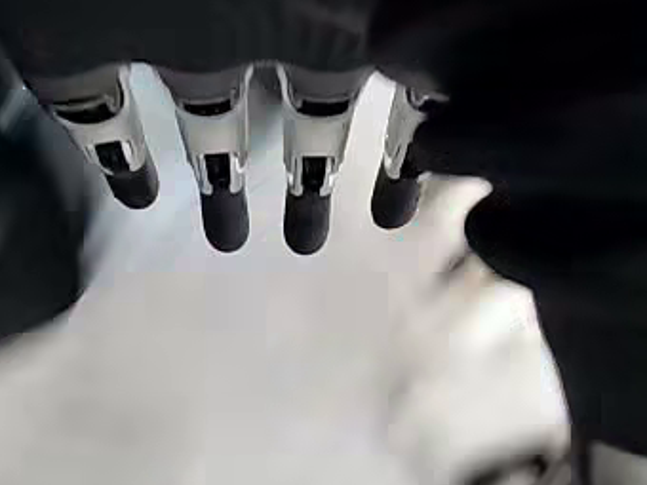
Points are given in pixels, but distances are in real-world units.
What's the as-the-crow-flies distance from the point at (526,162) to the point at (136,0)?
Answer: They're about 52 mm apart.
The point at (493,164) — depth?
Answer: 69 mm, roughly.
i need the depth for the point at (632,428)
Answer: Approximately 74 mm.
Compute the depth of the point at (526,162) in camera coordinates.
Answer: It's about 64 mm away.
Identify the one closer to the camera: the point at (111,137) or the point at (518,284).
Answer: That would be the point at (518,284).
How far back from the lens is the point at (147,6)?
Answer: Somewhere near 81 mm.
